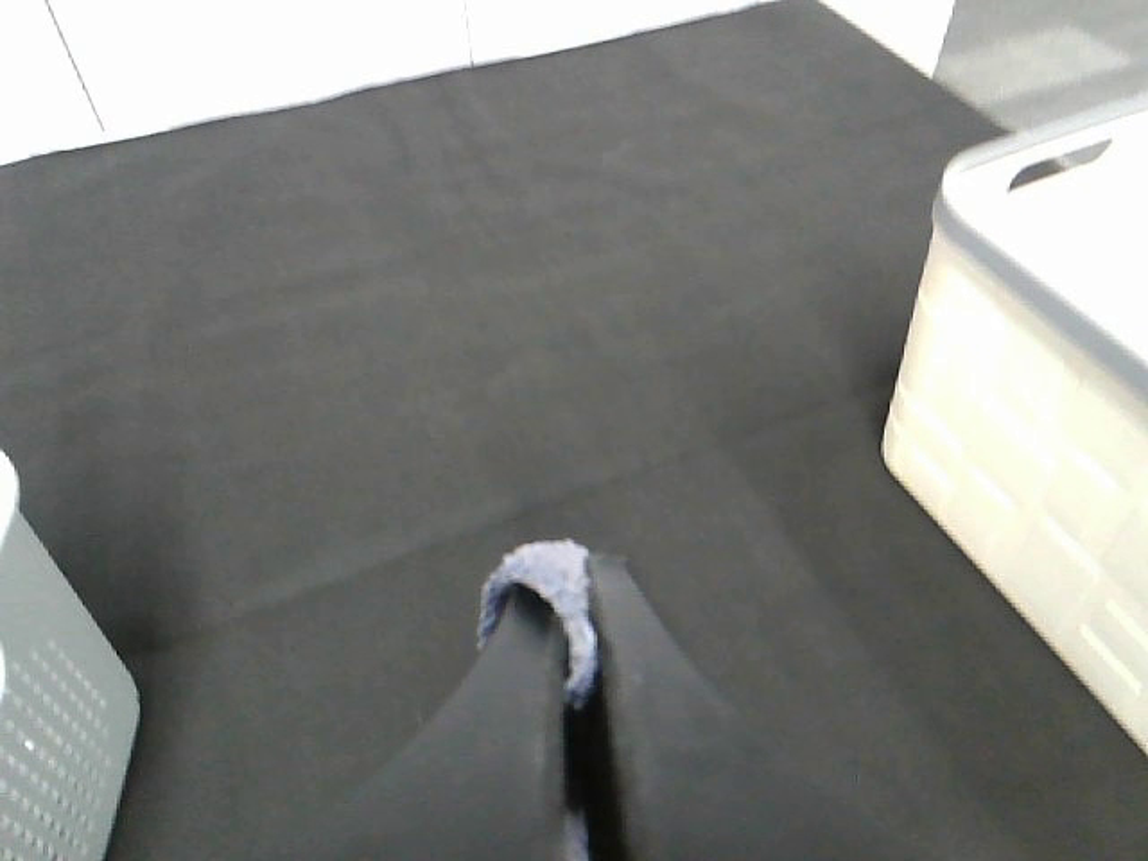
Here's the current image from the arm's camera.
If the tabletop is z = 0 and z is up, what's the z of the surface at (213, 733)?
0.000 m

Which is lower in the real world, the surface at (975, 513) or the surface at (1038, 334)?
The surface at (975, 513)

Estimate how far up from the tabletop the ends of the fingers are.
0.377 m

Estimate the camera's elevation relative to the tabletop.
0.487 m

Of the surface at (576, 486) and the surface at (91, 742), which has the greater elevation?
The surface at (91, 742)

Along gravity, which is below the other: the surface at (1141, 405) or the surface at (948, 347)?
The surface at (948, 347)

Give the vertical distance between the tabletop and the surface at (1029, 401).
0.137 m

